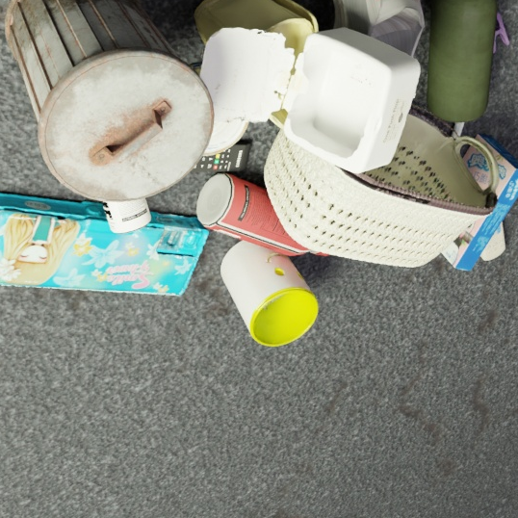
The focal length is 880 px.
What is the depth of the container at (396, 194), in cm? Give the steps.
Edges: (266, 192), (489, 192)
Actual size ≈ 24.3 cm
Size in the image = 489 - 266 = 223 px
Depth = focal length · actual size / size in the image = 880 · 24.3 / 223 = 95.9 cm
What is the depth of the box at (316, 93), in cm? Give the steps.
Edges: (199, 72), (414, 99)
Actual size ≈ 19.0 cm
Size in the image = √((414 - 199)² + (99 - 72)²) = 217 px
Depth = focal length · actual size / size in the image = 880 · 19.0 / 217 = 77.1 cm
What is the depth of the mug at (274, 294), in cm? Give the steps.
Edges: (239, 241), (292, 342)
Actual size ≈ 13.1 cm
Size in the image = √((292 - 239)² + (342 - 241)²) = 114 px
Depth = focal length · actual size / size in the image = 880 · 13.1 / 114 = 101.1 cm
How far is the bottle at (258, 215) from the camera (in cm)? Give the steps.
Edges: (196, 213), (309, 251)
Actual size ≈ 13.5 cm
Size in the image = √((309 - 196)² + (251 - 213)²) = 119 px
Depth = focal length · actual size / size in the image = 880 · 13.5 / 119 = 99.8 cm
